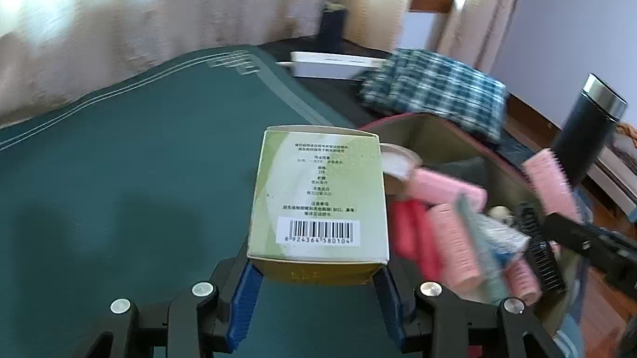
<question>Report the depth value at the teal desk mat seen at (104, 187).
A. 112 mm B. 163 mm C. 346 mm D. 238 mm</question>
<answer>D</answer>
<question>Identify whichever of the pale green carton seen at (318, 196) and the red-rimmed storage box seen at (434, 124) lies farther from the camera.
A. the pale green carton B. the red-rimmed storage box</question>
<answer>B</answer>
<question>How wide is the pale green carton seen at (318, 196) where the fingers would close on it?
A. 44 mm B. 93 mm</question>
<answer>A</answer>
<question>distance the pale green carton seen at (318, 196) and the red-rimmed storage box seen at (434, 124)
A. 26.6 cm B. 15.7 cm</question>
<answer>A</answer>
